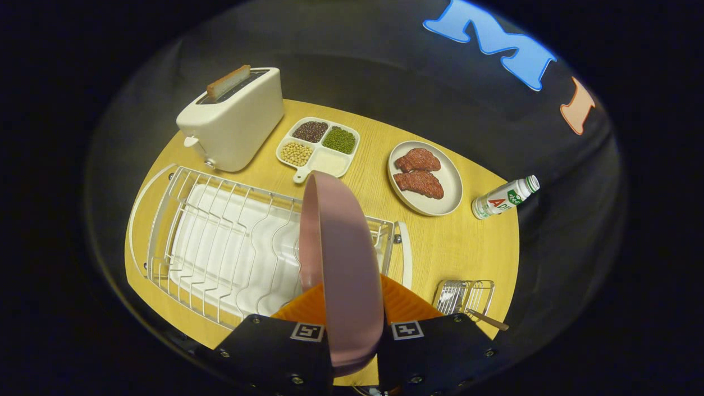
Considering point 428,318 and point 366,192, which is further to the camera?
point 366,192

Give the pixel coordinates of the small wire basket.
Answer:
(465, 295)

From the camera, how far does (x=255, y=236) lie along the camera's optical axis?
27.1cm

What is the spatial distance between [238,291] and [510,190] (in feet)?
1.85

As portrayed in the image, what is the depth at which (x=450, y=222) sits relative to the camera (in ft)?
1.20

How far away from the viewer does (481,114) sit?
0.37 m

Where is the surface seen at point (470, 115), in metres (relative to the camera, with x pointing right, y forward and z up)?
(0.334, 0.395, 0.274)

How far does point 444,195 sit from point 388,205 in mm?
147

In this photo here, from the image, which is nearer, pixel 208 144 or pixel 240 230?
pixel 208 144

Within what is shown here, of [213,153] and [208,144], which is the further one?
[213,153]

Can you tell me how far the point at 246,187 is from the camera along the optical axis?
0.23 meters

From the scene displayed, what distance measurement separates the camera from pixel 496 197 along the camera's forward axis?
323 mm

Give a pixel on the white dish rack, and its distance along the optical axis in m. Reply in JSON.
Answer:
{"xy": [218, 242], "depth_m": 0.249}

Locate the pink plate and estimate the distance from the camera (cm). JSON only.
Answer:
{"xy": [336, 259], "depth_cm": 7.7}

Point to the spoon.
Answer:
(488, 319)

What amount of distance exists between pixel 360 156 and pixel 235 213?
0.943 feet

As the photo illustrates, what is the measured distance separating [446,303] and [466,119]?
21.14 inches

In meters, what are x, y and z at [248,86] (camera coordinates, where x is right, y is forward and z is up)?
(-0.174, 0.216, 0.215)

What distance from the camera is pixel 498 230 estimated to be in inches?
15.14

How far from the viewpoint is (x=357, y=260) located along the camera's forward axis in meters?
0.08

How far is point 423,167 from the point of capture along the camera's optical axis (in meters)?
0.40
